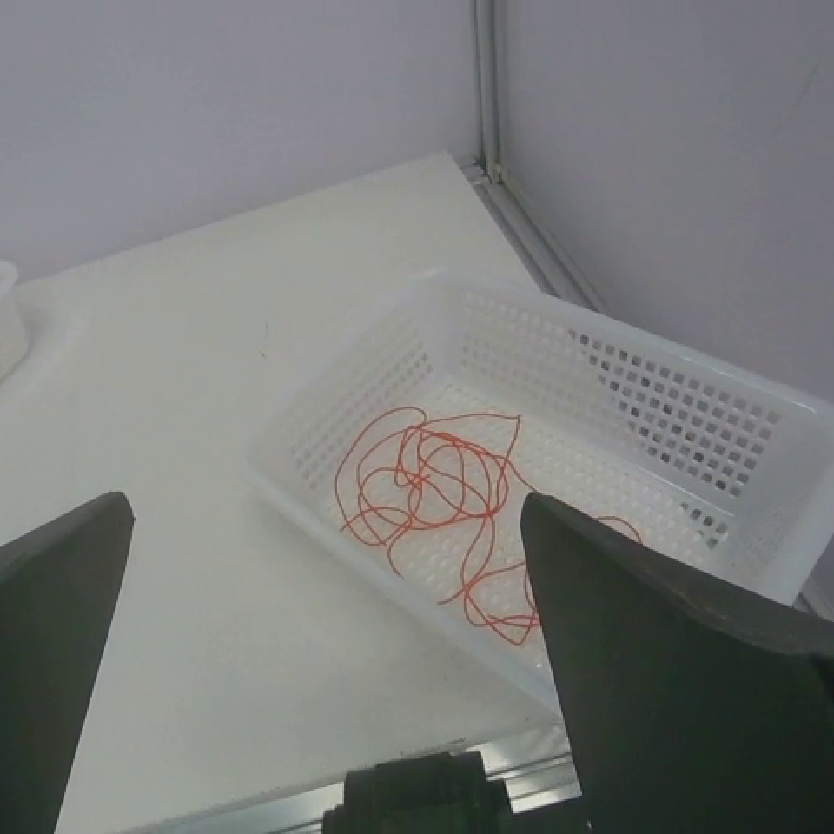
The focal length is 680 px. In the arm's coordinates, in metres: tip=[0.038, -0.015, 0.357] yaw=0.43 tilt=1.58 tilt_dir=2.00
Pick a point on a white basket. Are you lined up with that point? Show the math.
White basket: at (727, 464)
Where the gripper would land if lowered vertically: (450, 816)
Gap right in the picture ≈ 0.223 m
Gap up in the picture ≈ 0.208 m
Picture right, in the arm's axes = (cos(yaw), sin(yaw)) = (cos(0.43), sin(0.43)) = (0.909, 0.417)
Picture up, in the arm's axes = (-sin(yaw), cos(yaw)) = (-0.417, 0.909)
Move = gap right × picture right + gap up × picture up = 0.223 × (0.909, 0.417) + 0.208 × (-0.417, 0.909) = (0.116, 0.282) m
New position = tip + move = (0.038, -0.015) + (0.116, 0.282) = (0.154, 0.267) m
Distance to move = √(0.116² + 0.282²) = 0.305 m
Lined up (within 0.02 m)? 0.305 ≥ 0.02, so no
